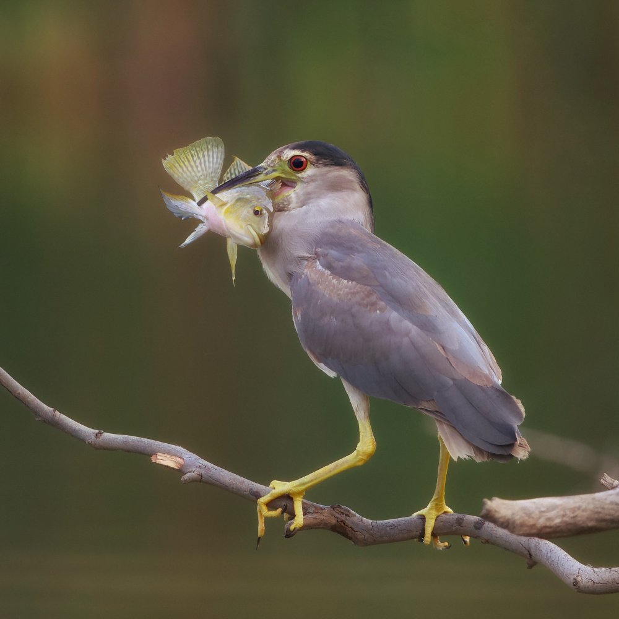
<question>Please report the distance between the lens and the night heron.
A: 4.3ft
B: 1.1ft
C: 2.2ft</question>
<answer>A</answer>
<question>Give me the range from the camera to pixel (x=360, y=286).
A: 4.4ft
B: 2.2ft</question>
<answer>A</answer>
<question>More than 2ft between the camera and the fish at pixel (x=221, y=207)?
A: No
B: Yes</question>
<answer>B</answer>
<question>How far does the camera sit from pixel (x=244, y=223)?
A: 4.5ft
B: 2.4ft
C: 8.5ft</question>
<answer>A</answer>
